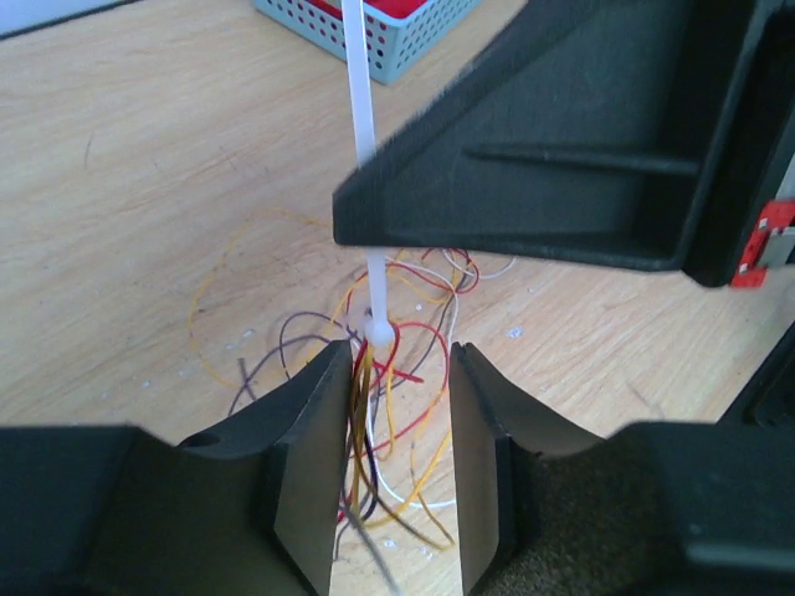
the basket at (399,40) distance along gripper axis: 16 inches
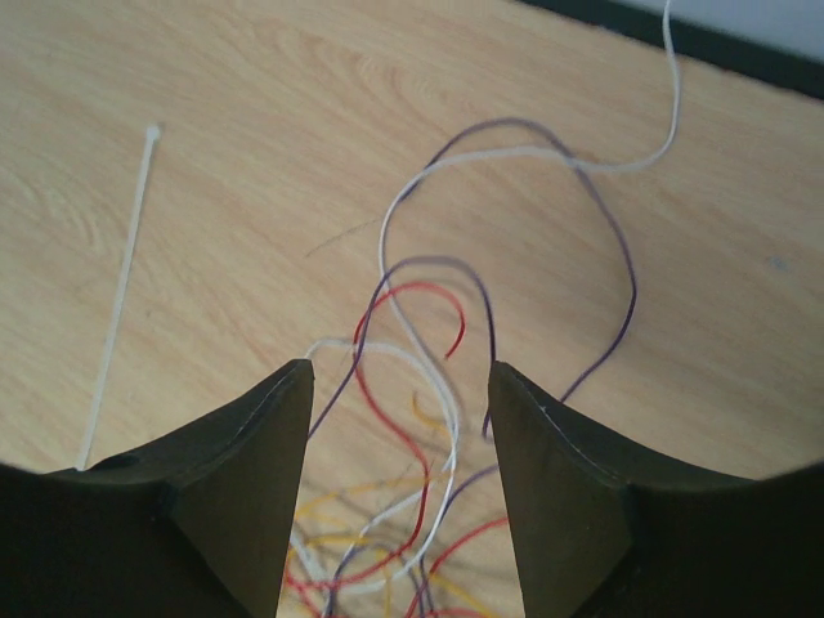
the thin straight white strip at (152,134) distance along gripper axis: 8 inches
